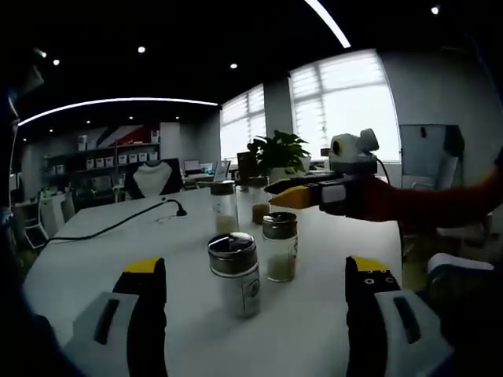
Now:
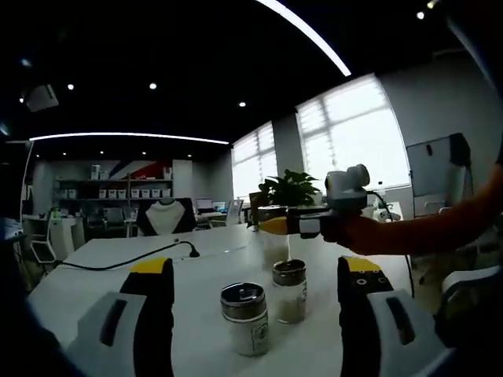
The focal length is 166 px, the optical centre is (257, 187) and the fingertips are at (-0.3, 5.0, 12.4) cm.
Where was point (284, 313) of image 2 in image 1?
[275, 271]
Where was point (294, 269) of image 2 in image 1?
[285, 221]
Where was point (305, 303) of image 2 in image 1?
[295, 260]
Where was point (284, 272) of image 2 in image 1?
[275, 223]
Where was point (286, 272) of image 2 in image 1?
[277, 224]
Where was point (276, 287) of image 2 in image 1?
[266, 240]
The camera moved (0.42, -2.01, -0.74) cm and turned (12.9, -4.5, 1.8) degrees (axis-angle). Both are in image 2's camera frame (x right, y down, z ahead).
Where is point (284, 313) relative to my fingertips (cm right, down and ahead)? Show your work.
Match in image 1: (275, 271)
Lens distortion: too large to triangulate
Depth ≈ 17.1 cm
Right of the camera ≈ 3.7 cm
Down from the camera ≈ 16.8 cm
From the fingertips = (right, down, depth) - fingertips = (3.7, 16.8, 17.1) - (-0.3, 5.0, 12.4) = (4.0, 11.8, 4.7) cm
Between the fingers? no
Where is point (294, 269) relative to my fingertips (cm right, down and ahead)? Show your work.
Match in image 1: (285, 221)
Lens distortion: small
Corrected for the turn = (285, 221) rotated by (-12.9, 4.5, -1.8) degrees = (303, 262)
Disparity in x = 303 - 294 = 9 px, too small to triangulate
Depth ≈ 17.9 cm
Right of the camera ≈ 4.5 cm
Down from the camera ≈ 9.9 cm
From the fingertips = (right, down, depth) - fingertips = (4.5, 9.9, 17.9) - (-0.3, 5.0, 12.4) = (4.8, 4.9, 5.5) cm
Between the fingers? no
